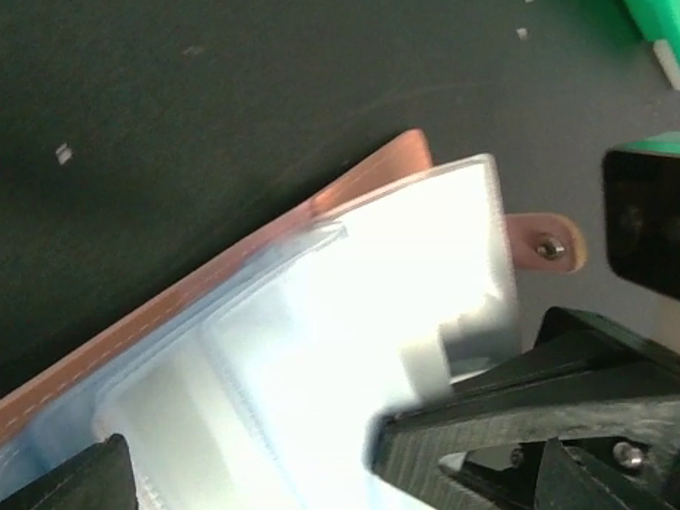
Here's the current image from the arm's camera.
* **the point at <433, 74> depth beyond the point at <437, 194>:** 1.8 inches
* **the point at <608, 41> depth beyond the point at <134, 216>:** 9.5 inches
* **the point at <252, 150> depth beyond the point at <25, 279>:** 1.5 inches
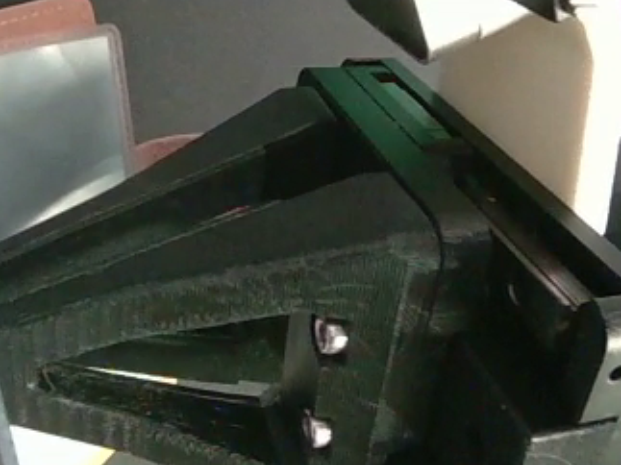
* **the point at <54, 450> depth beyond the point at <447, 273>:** 1.8 inches
